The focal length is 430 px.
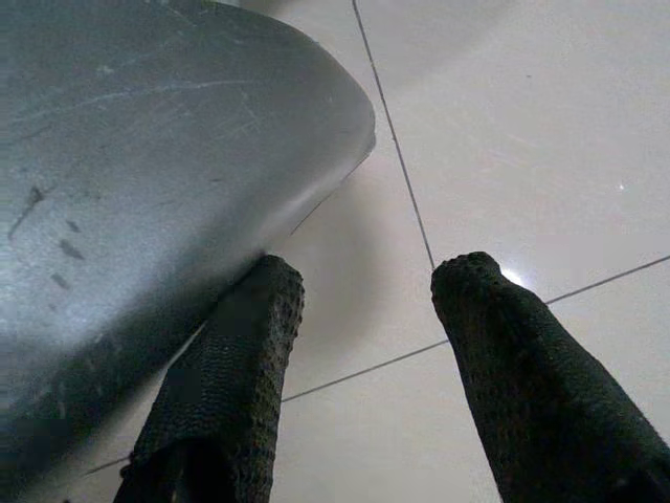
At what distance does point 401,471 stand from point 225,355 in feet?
1.776

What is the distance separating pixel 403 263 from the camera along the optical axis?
1.697 ft

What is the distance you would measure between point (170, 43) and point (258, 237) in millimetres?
44

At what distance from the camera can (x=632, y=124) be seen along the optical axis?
56.0 cm

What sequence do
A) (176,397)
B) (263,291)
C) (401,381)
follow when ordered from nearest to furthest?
(176,397) → (263,291) → (401,381)

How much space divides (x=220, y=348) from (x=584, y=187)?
606 millimetres

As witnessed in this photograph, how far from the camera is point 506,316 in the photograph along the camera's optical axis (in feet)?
0.232

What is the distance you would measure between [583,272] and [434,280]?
54.4 centimetres

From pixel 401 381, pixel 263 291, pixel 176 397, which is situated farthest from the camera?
pixel 401 381

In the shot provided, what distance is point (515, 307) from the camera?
0.072m

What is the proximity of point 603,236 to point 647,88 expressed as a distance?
0.684 feet

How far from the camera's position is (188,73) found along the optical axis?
8.6 cm

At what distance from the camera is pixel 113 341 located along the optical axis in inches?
2.53

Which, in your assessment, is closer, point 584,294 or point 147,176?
point 147,176

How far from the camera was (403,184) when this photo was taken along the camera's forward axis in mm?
513

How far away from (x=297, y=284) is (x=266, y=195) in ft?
0.068

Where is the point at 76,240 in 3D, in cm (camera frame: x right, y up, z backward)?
(-3.9, 0.1, -6.3)

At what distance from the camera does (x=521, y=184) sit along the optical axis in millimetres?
537

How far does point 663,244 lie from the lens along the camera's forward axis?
0.574 m

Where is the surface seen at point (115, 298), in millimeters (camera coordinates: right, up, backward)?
(-34, -8, -64)

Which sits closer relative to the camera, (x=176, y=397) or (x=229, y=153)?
(x=176, y=397)

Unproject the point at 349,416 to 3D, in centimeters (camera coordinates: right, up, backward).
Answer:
(1.8, -20.6, -51.5)

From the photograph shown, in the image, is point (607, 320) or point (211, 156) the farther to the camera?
point (607, 320)
